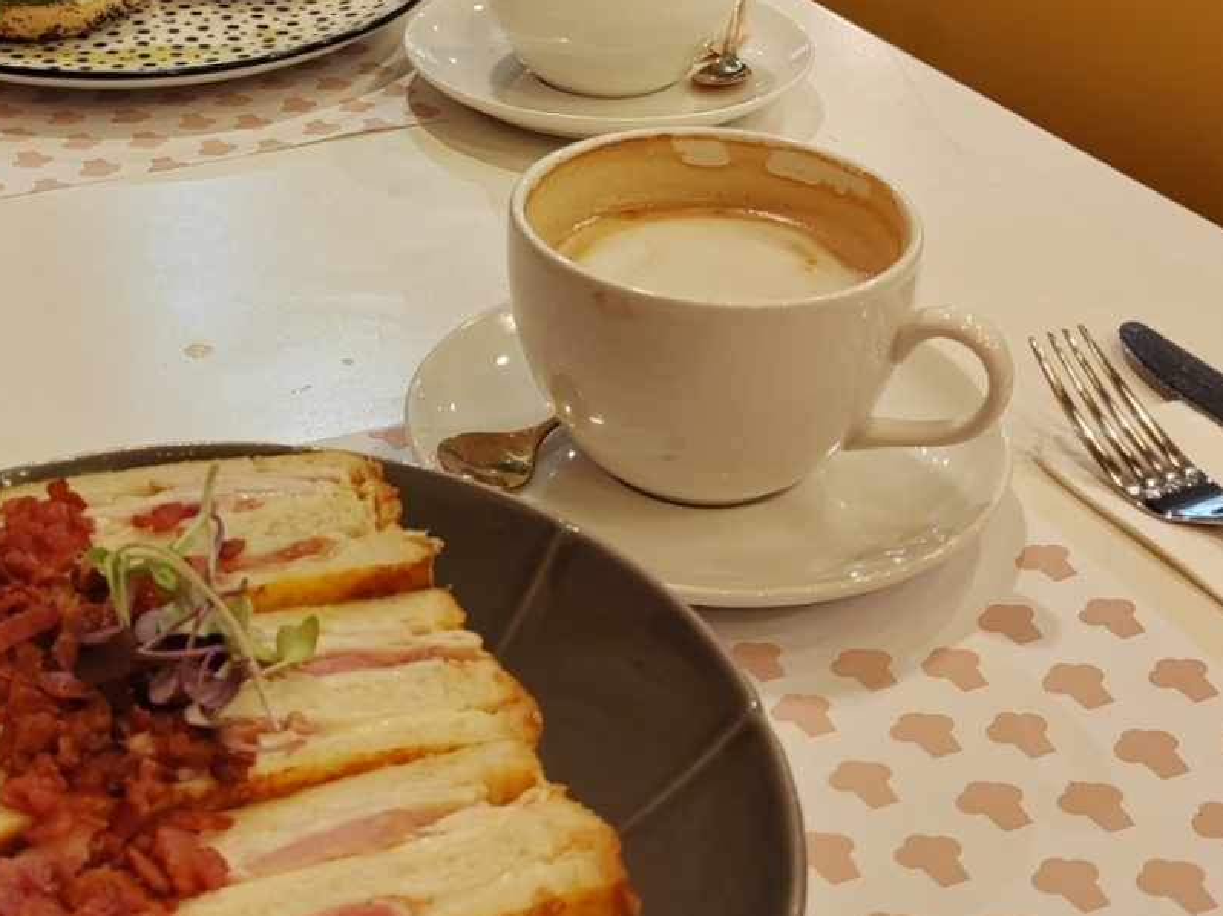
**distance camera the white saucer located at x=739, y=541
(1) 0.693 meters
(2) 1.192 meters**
(1) 0.693 meters

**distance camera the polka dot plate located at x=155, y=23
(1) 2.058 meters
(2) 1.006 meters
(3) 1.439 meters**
(2) 1.006 meters

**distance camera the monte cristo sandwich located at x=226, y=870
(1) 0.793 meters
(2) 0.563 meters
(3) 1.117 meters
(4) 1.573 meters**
(2) 0.563 meters

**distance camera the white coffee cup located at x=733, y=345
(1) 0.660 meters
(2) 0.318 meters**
(1) 0.660 meters

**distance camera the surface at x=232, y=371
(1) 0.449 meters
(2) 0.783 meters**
(2) 0.783 meters

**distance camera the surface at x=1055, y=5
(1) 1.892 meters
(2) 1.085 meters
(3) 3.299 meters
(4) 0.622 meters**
(2) 1.085 meters

